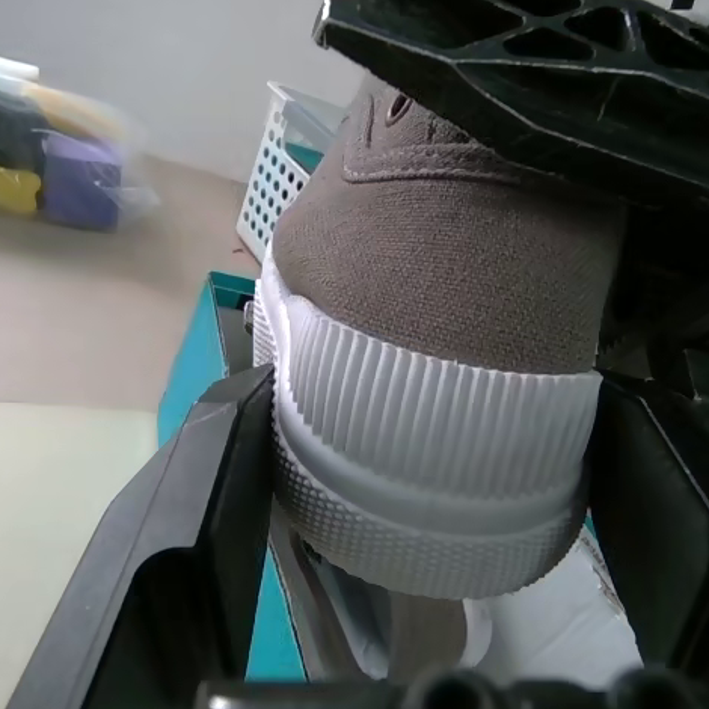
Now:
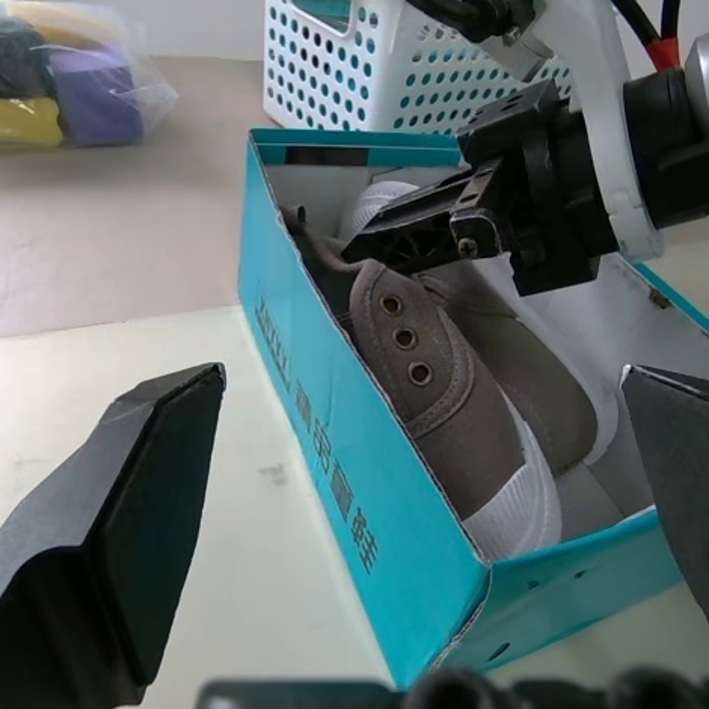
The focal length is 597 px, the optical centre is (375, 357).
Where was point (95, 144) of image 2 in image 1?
[66, 223]
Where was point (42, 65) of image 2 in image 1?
[39, 145]
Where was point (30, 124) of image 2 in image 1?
[9, 191]
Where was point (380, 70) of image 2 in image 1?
hidden
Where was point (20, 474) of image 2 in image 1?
out of view
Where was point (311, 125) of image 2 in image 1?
hidden
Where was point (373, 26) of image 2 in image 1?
hidden
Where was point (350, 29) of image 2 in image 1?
hidden
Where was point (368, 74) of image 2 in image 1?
hidden
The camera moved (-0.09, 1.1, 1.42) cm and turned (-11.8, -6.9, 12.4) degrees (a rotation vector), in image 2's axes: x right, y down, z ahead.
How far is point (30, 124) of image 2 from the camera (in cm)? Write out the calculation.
Same point in image 1: (9, 191)
Lens distortion: too large to triangulate
Depth by eye ≈ 38.9 cm
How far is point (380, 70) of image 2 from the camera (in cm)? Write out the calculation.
Same point in image 1: hidden, so can't triangulate
Depth by eye ≈ 40.5 cm
